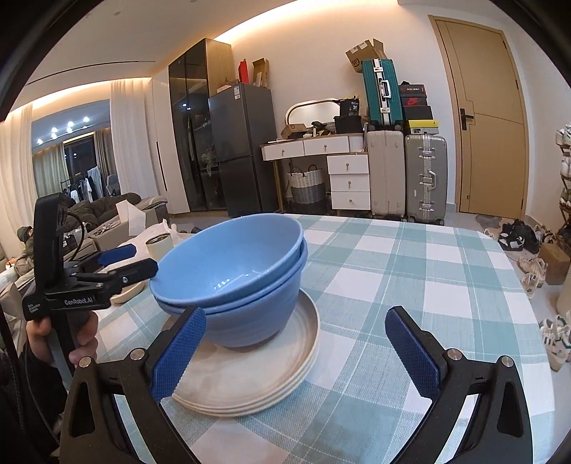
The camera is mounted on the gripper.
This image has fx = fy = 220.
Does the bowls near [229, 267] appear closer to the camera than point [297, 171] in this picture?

yes

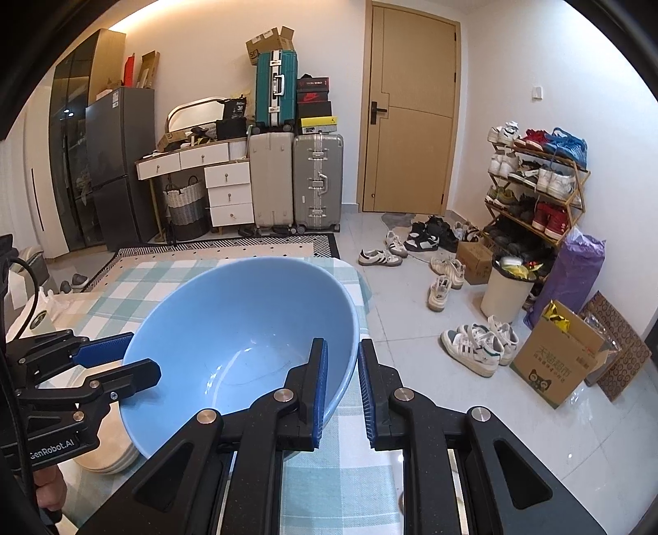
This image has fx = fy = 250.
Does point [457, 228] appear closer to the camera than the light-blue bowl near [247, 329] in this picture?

no

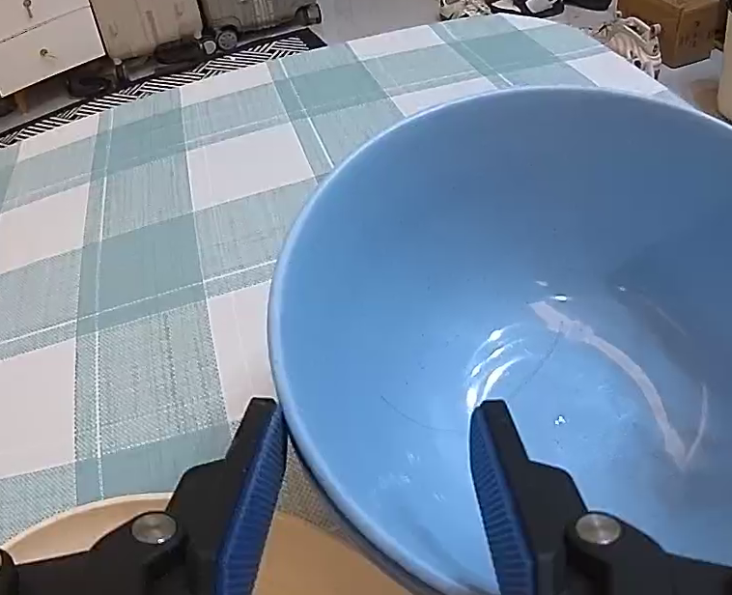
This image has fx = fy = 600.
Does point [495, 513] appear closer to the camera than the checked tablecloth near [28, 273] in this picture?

yes

